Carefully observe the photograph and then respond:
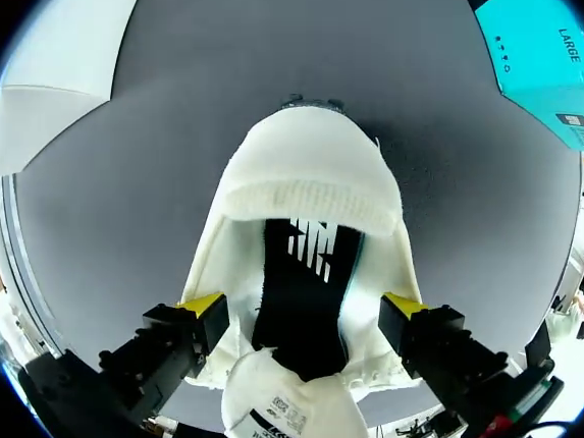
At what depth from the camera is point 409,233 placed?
16.6cm

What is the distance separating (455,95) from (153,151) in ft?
0.89

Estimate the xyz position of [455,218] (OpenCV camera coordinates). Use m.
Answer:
(0.155, -0.001, 0.162)

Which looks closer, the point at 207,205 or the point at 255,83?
the point at 255,83

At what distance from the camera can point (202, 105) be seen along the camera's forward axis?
0.14 meters

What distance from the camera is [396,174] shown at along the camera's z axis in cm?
15.2

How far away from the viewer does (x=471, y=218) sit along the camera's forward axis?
16.2 cm

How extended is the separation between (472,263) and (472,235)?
0.123 ft

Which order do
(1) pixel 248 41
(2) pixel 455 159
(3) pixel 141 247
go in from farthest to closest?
(3) pixel 141 247, (2) pixel 455 159, (1) pixel 248 41

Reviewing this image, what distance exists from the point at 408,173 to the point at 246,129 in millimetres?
130

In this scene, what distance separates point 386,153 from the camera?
147 millimetres

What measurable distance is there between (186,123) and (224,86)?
0.135ft

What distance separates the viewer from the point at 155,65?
12.2 cm

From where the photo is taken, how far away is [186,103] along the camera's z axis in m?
0.14

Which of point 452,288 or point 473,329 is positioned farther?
point 473,329

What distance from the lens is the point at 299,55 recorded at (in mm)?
126

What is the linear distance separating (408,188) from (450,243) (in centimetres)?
8.2

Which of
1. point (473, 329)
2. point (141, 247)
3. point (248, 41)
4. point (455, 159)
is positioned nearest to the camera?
point (248, 41)

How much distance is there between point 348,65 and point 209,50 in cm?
11.1

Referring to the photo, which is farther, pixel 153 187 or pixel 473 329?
pixel 473 329

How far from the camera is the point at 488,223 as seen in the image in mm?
164

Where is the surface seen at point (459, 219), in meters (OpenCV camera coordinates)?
(0.162, 0.000, 0.162)

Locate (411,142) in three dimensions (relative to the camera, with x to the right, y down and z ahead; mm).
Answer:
(94, -62, 144)
